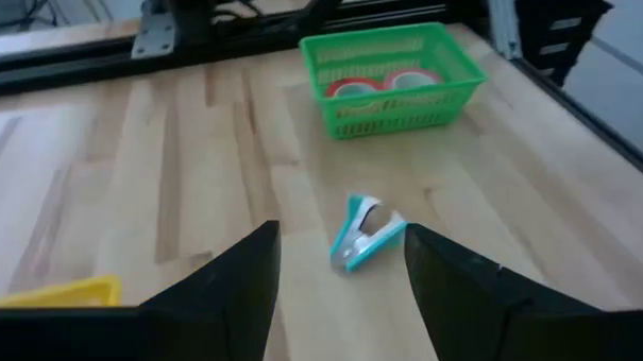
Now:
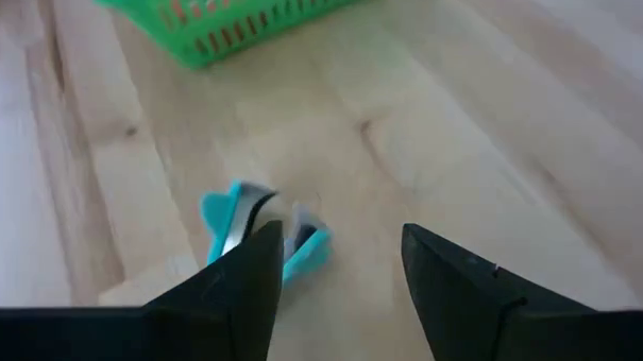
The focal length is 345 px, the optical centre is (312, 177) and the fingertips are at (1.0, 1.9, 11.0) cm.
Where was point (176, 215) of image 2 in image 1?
[316, 209]
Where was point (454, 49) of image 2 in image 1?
[483, 165]
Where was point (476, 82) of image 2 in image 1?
[494, 184]
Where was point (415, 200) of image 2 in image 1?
[449, 233]
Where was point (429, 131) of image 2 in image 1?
[463, 201]
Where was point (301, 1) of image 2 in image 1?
[403, 120]
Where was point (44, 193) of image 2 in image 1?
[240, 183]
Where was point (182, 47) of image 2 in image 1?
[336, 127]
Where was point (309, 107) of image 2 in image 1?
[397, 174]
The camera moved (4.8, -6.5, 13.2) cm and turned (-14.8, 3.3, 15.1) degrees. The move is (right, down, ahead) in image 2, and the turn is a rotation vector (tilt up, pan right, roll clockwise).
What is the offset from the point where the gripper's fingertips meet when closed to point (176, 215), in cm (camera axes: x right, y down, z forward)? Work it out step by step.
Same point in image 1: (316, 209)
Lens distortion: small
With the camera's turn undone = (316, 209) rotated by (14.8, -3.3, -15.1) degrees = (293, 121)
Disparity in x = 293 − 176 = 117 px
Pixels from centre = 293 − 312 = -19 px
Depth = (focal length × move right − pixels from centre × move ahead) ÷ disparity = (345 × 4.8 − (-19) × 13.2) ÷ 117 = (1656 − (-250.8)) ÷ 117 = 1906.8 ÷ 117 = 16.3 cm
Right of the camera = (x − centre x) × depth ÷ focal length = (176 − 312) × 16.3 ÷ 345 = -6.4 cm
Down from the camera = (y − centre y) × depth ÷ focal length = (215 − 177) × 16.3 ÷ 345 = 1.8 cm
From the fingertips = (right, down, depth) − fingertips = (-6.4, 1.8, 16.3) − (1.0, 1.9, 11.0) = (-7.4, -0.1, 5.3) cm
Between the fingers? no
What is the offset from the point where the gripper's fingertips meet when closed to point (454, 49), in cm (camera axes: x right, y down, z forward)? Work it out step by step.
Same point in image 1: (483, 165)
Lens distortion: small, but the shift is too small to rely on once the turn is undone
Estimated depth ≈ 17.8 cm
Right of the camera = (x − centre x) × depth ÷ focal length = (454 − 312) × 17.8 ÷ 345 = 7.3 cm
Down from the camera = (y − centre y) × depth ÷ focal length = (49 − 177) × 17.8 ÷ 345 = -6.6 cm
From the fingertips = (right, down, depth) − fingertips = (7.3, -6.6, 17.8) − (1.0, 1.9, 11.0) = (6.3, -8.5, 6.8) cm
Between the fingers? no
